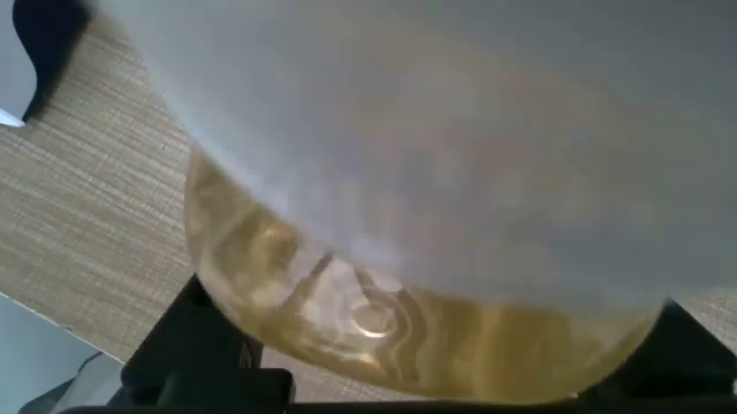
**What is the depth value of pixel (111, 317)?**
approximately 175 millimeters

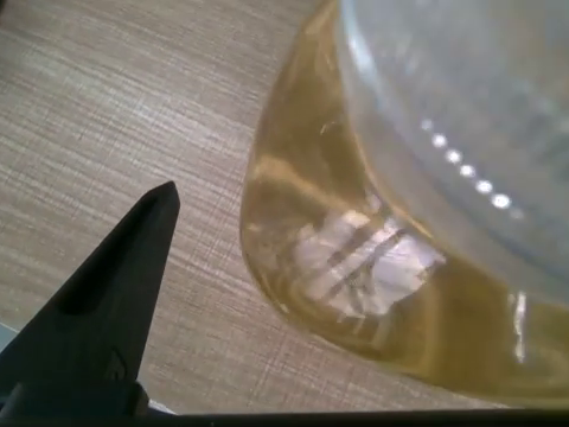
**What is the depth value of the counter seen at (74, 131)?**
approximately 207 millimeters

